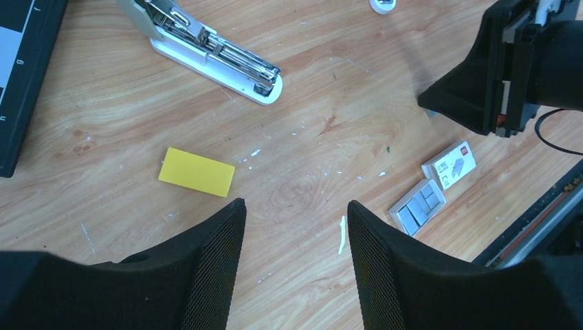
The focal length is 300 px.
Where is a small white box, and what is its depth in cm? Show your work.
Position in the image: (452, 164)
Endpoints: (441, 152), (459, 178)
Size in pixels = √((459 − 441)² + (178 − 152)²) = 32 px
Physical size ≈ 3.3 cm
Depth = focal length × physical size ÷ size in pixels = 300 × 3.3 ÷ 32 = 30.9 cm
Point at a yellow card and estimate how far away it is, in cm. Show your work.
Position in the image: (191, 171)
Endpoints: (163, 163), (230, 183)
Size in pixels = √((230 − 163)² + (183 − 163)²) = 70 px
Physical size ≈ 4.9 cm
Depth = focal length × physical size ÷ size in pixels = 300 × 4.9 ÷ 70 = 21.0 cm
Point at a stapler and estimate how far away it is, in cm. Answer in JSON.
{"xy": [185, 40], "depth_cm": 20.4}
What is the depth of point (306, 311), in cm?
25.1
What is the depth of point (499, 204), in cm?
34.3
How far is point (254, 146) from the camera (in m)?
0.246
